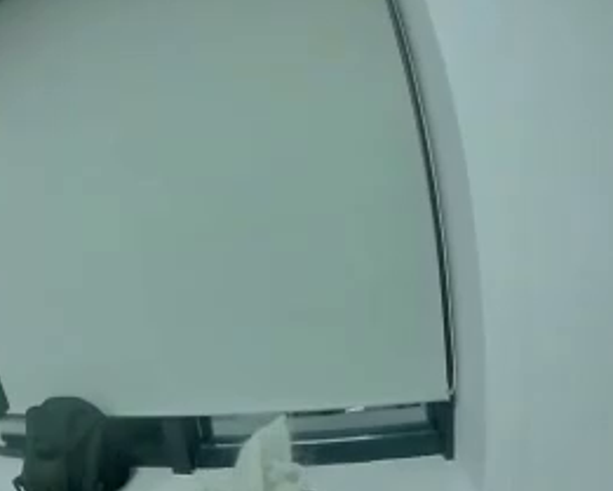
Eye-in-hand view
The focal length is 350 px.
Input: What's the distance from my viewpoint to the spot at x=69, y=318? A rough figure will do. Reply in plain English.
Output: It's 1029 millimeters away.
Input: What's the distance from my viewpoint to the spot at x=196, y=355? A rough figure will do. Reply in plain English.
Output: It's 980 millimeters away.
Input: What's the distance from my viewpoint to the spot at x=24, y=409? A rough figure will do. Reply in plain English.
Output: It's 1027 millimeters away.
Input: What's the distance from my viewpoint to the spot at x=64, y=182? A rough figure will do. Reply in plain English.
Output: It's 1065 millimeters away.
Input: What's the distance from my viewpoint to the spot at x=548, y=318? A rough figure will do. Reply in plain English.
Output: It's 727 millimeters away.
Input: What's the distance from my viewpoint to the spot at x=285, y=156? A rough figure will do. Reply in plain English.
Output: It's 1003 millimeters away.
Input: quick q: the spot at x=423, y=442 under 1900 millimeters from the cam?
Output: yep
Input: distance between the spot at x=423, y=442 and the spot at x=69, y=318? A rough figure will do. Reply in plain English.
Output: About 1267 millimeters, straight-line.
